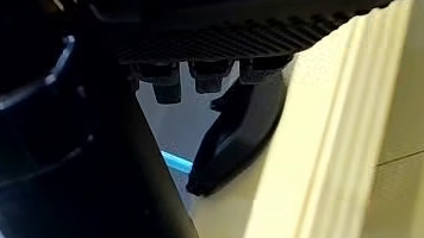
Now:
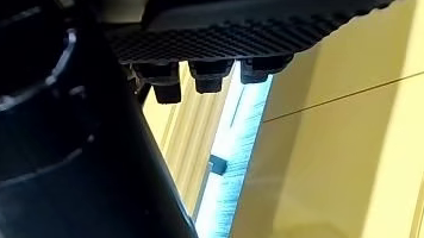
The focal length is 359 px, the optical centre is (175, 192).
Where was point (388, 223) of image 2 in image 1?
out of view
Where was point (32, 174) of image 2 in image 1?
on the gripper
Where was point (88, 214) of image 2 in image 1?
on the gripper
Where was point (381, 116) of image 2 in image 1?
out of view
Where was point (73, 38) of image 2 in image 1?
on the gripper
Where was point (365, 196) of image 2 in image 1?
out of view
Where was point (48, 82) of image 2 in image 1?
on the gripper
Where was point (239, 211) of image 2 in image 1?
out of view
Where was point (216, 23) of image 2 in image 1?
on the gripper
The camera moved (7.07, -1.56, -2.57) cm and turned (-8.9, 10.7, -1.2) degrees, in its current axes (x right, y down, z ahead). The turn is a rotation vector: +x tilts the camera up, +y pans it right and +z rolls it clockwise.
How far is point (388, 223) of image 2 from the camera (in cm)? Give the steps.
In image 1: out of view, so can't triangulate
Estimated depth: about 46.9 cm
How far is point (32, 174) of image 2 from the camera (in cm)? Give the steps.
In image 1: it moves with the camera, so can't triangulate
Estimated depth: about 5.0 cm
